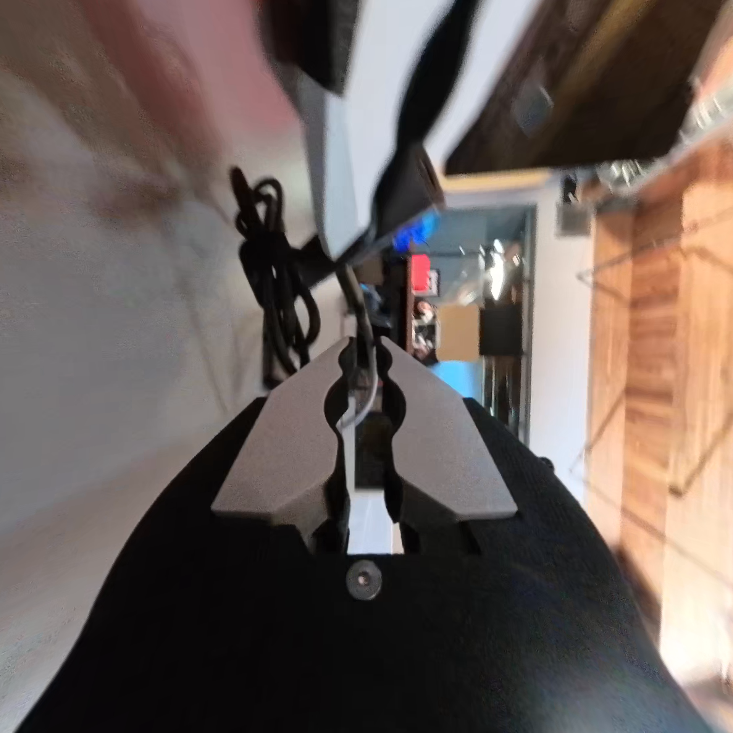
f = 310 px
The distance from the camera to the surface at x=499, y=479 exceeds that to the surface at x=76, y=672 by twenty-seven millimetres.
Ranking the surface at x=597, y=419 and the surface at x=439, y=485 by depth, the farther comes out as the surface at x=597, y=419.
In this image, the depth of the surface at x=646, y=154 is roughly five hundred forty-one millimetres.
The depth of the surface at x=452, y=278 is three thousand nine hundred sixty-one millimetres.
The 3D distance between the surface at x=597, y=419 and the surface at x=76, y=672 comes to four thousand six hundred eleven millimetres.
The camera's distance to the surface at x=378, y=489 comes out to four thousand one hundred one millimetres.
